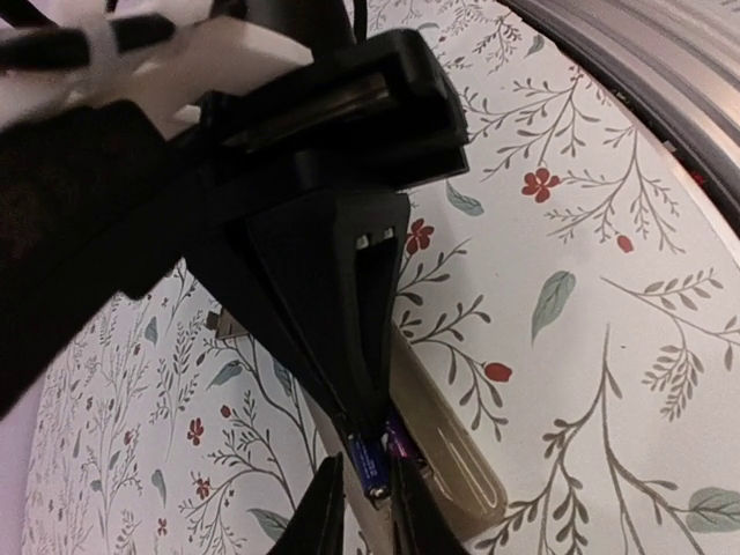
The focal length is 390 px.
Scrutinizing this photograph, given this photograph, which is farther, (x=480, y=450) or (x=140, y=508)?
(x=140, y=508)

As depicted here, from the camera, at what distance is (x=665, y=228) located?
0.12 metres

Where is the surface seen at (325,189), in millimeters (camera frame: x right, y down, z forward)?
(-9, -17, 81)

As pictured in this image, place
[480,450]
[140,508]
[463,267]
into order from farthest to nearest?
[140,508]
[463,267]
[480,450]

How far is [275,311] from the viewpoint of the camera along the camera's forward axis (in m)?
0.10

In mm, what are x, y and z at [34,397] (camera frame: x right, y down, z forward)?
(-486, 183, 414)

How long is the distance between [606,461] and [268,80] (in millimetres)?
144

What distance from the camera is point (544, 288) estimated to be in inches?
5.54

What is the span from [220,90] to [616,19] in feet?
0.83

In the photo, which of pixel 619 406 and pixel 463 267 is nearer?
pixel 619 406

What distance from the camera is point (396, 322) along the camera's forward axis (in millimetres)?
171

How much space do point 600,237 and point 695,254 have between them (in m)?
0.04

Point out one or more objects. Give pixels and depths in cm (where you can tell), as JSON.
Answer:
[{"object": "remote control", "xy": [463, 451], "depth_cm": 11.9}, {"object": "blue battery", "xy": [370, 472]}]

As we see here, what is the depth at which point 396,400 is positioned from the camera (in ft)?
0.43

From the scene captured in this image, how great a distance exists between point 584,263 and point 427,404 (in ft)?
0.26

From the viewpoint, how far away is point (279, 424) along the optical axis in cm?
17.6

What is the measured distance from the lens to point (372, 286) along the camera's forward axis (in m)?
0.13

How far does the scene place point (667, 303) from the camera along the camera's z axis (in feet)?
0.36
